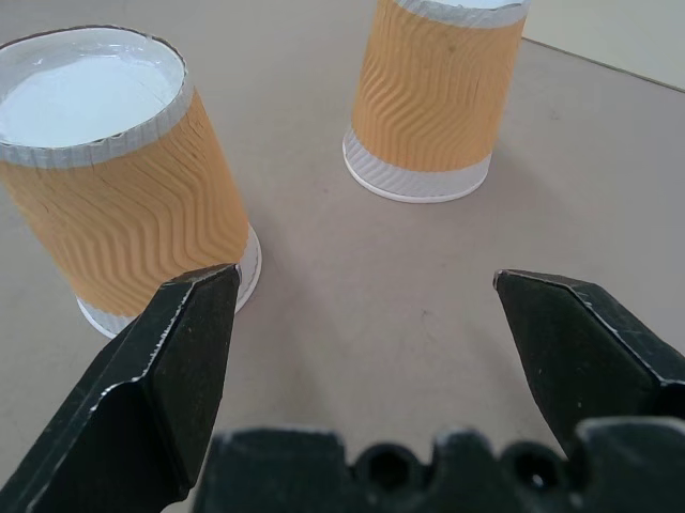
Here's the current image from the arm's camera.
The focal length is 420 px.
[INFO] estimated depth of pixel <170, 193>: 12 centimetres
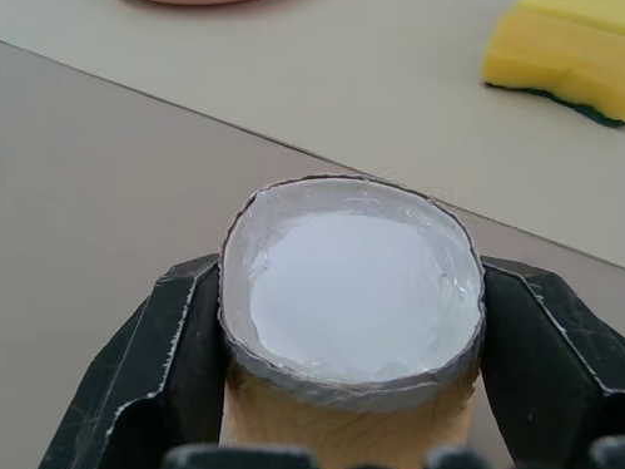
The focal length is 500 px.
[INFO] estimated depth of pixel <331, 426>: 8 centimetres
